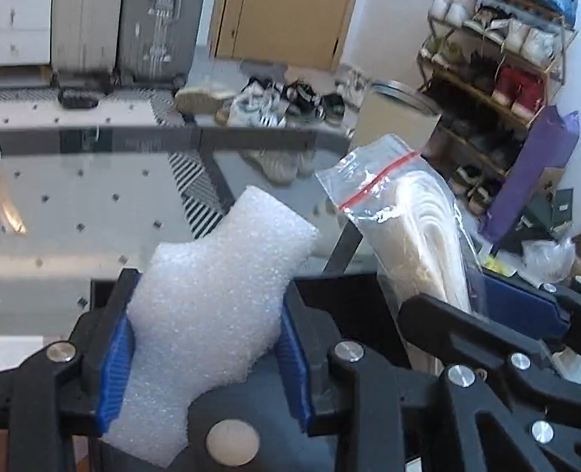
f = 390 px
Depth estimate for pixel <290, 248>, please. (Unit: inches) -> 4.0 inches
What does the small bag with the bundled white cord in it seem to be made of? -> It seems to be made of clear plastic.
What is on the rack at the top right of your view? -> Several pairs of shoes.
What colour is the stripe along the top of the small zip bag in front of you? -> Red.
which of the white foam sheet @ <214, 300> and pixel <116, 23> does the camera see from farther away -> pixel <116, 23>
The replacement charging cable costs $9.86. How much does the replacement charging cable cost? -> The replacement charging cable costs $9.86.
